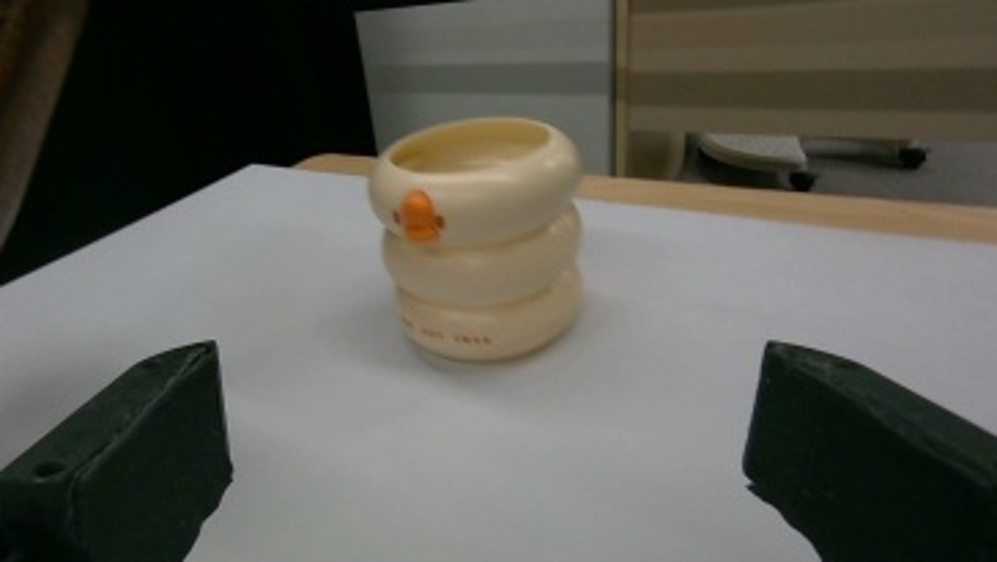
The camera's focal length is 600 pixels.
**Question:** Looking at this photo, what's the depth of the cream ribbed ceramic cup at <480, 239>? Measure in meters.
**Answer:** Maybe 0.261 meters.

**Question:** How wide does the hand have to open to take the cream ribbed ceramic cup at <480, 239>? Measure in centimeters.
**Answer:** I'd put it at 9.5 centimeters.

